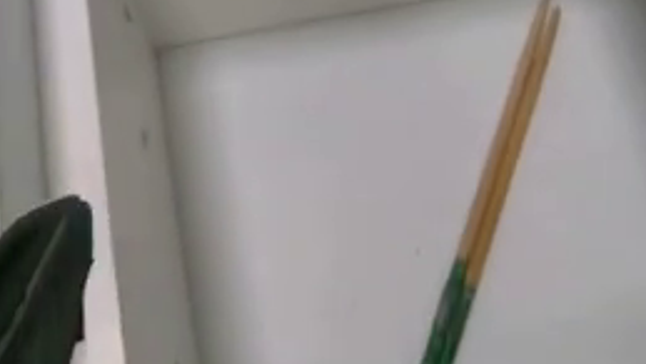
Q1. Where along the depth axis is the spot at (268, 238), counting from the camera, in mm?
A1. 387 millimetres

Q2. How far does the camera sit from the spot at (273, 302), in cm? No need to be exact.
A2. 37 centimetres

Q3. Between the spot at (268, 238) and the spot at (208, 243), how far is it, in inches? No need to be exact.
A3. 1 inch

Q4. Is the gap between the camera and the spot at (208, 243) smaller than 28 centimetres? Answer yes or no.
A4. no

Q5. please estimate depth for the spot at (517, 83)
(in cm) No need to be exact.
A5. 41 centimetres

